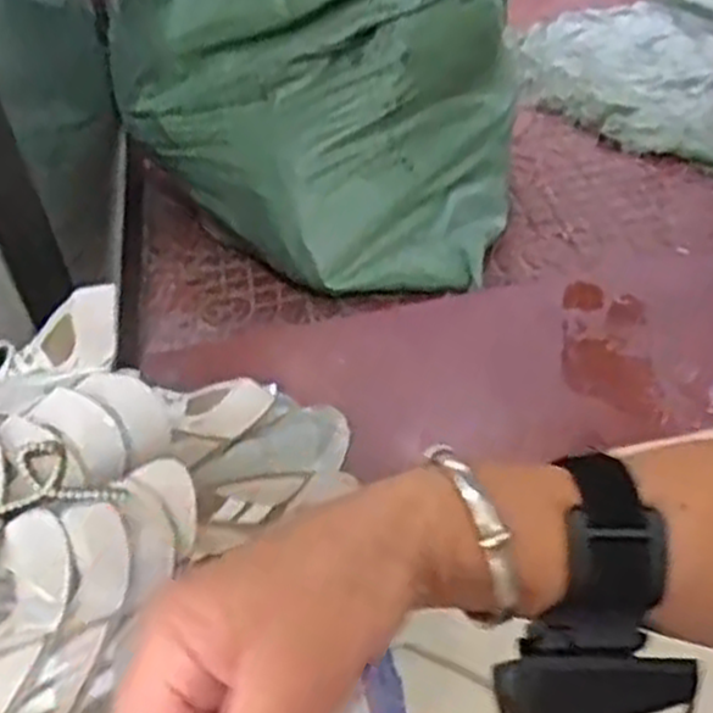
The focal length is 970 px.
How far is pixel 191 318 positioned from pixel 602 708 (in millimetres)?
1193

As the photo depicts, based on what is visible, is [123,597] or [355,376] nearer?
[123,597]

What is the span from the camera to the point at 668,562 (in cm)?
32.5

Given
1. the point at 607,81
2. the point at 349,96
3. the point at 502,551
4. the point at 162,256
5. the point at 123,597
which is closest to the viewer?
the point at 502,551

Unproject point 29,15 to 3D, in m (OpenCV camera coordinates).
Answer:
(-0.509, -0.533, 1.548)

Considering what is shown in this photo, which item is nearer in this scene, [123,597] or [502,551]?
[502,551]

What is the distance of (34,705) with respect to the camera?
0.709m

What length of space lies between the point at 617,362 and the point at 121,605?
757 millimetres

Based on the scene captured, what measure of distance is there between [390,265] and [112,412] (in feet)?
2.276

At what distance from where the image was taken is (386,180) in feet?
4.889

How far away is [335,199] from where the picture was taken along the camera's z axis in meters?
1.462

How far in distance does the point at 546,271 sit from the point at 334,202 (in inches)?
13.47

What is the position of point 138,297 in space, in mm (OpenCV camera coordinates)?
(-335, -90, 1507)

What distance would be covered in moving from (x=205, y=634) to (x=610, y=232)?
1363mm

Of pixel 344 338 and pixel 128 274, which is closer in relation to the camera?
pixel 344 338

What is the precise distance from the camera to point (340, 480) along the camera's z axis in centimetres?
91.1

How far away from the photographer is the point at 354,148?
4.798 ft

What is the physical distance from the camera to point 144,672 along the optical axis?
0.286 m

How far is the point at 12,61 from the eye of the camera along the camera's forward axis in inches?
60.27

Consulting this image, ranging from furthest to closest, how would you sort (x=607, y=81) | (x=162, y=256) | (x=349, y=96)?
1. (x=607, y=81)
2. (x=162, y=256)
3. (x=349, y=96)

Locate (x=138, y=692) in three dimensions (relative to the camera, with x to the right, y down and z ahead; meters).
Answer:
(-0.064, 0.099, 0.285)

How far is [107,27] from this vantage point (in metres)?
1.682

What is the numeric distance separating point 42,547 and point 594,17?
1.986 metres
